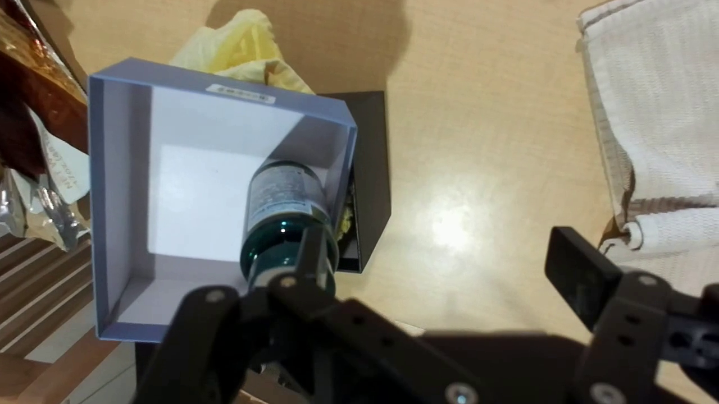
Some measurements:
Question: How far away does the spot at pixel (376, 148) sit from the point where this was shot?
Answer: roughly 33.5 centimetres

Question: Need the camera-distance difference: the spot at pixel (400, 213) minus the spot at pixel (118, 126).
Answer: roughly 17.9 centimetres

Question: Can you tell if the spot at pixel (574, 374) is more than 3 centimetres away from the camera?
Answer: yes

Question: What's the length of the vector from the spot at pixel (574, 374) to the spot at pixel (376, 148)?
Answer: roughly 27.1 centimetres

